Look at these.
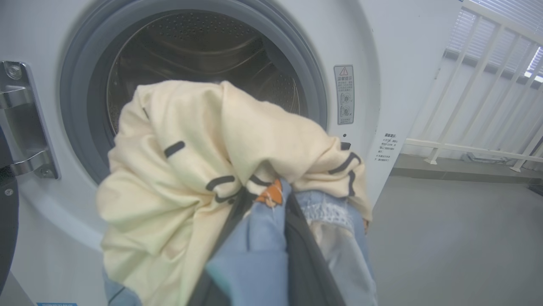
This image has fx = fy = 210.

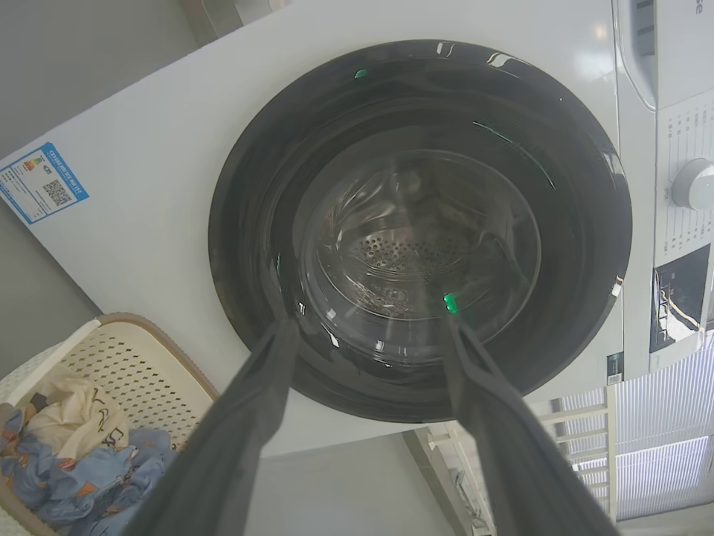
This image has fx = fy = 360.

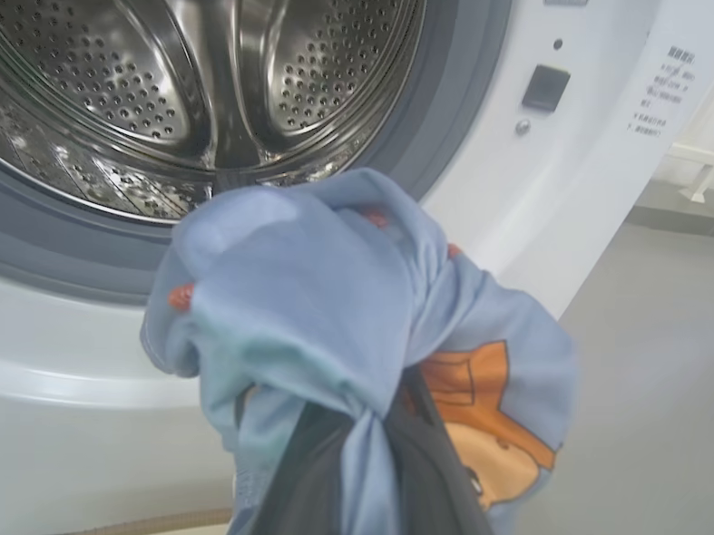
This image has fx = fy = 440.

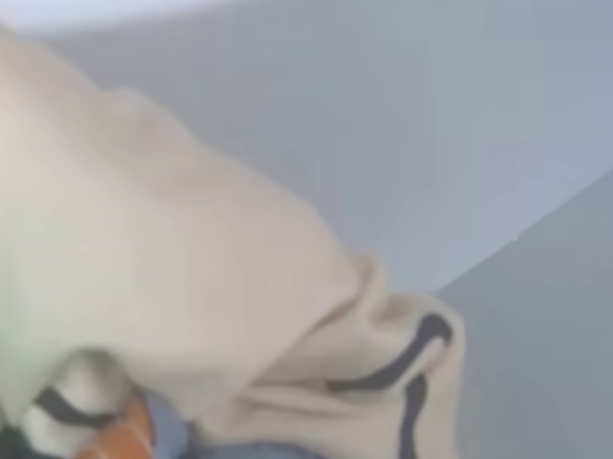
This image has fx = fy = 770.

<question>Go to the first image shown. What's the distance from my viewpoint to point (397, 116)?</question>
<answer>Point (397, 116) sits about 293 millimeters away.</answer>
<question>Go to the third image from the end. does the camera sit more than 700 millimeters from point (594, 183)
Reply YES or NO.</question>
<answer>NO.</answer>
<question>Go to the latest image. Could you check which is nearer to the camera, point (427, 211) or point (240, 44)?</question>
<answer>The nearer one is point (240, 44).</answer>
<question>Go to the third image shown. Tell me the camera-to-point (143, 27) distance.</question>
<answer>Point (143, 27) sits about 489 millimeters away.</answer>
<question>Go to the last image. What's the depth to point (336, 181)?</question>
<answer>Approximately 298 millimeters.</answer>
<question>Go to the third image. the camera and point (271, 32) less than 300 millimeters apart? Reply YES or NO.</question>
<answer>NO.</answer>
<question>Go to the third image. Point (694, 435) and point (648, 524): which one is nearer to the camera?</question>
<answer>Closer: point (648, 524)</answer>
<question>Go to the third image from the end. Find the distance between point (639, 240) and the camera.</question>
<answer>About 406 millimeters.</answer>
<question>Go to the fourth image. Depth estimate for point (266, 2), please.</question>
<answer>I'd estimate 207 millimeters.</answer>
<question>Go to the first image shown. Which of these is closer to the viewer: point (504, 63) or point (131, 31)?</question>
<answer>Point (131, 31), by the look of it.</answer>
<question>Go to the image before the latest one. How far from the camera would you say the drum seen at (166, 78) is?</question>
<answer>It's roughly 519 millimeters from the lens.</answer>
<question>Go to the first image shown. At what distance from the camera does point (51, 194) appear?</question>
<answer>Its depth is about 260 millimeters.</answer>
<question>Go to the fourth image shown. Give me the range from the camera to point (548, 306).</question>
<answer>Point (548, 306) sits about 526 millimeters away.</answer>
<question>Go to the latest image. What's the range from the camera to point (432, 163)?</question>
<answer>I'd estimate 303 millimeters.</answer>
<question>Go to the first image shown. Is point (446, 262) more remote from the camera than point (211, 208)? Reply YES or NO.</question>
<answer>YES.</answer>
